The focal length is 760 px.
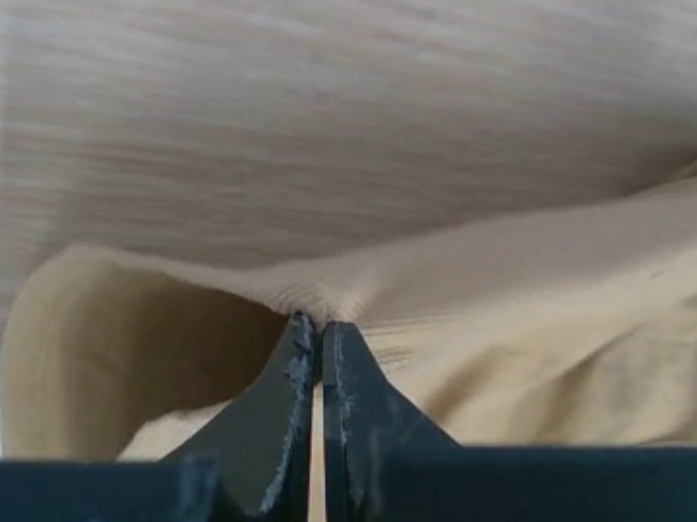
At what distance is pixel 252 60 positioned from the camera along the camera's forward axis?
0.359 metres

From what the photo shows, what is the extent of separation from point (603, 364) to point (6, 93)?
377 millimetres

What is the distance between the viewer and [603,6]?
1.528 feet

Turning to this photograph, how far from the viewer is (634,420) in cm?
51.7

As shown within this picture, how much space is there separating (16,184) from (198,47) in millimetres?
101

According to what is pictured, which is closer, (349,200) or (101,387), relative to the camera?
(101,387)

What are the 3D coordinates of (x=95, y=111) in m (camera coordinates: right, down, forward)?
(-0.110, -0.065, 0.327)

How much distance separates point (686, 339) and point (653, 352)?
0.121 feet

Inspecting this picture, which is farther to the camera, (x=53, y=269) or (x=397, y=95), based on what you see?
(x=397, y=95)

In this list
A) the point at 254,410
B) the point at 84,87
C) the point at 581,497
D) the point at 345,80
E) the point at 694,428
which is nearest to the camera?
the point at 581,497

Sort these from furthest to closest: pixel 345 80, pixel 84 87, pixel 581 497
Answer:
pixel 345 80, pixel 84 87, pixel 581 497

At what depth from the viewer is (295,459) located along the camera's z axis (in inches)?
3.18

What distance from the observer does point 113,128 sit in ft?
1.091

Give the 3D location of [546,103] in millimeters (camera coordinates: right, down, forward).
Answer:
(120, -96, 457)

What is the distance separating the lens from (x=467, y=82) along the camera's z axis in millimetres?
424

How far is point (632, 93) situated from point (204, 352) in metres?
0.325

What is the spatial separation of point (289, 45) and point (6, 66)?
12.9 cm

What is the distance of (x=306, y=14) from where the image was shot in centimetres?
36.8

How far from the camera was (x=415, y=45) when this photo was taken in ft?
1.322

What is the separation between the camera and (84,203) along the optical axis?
1.091 feet

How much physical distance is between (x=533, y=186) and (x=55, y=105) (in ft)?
0.913

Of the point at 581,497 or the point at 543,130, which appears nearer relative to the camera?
the point at 581,497

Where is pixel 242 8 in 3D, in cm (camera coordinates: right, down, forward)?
(-5.0, -11.9, 35.2)
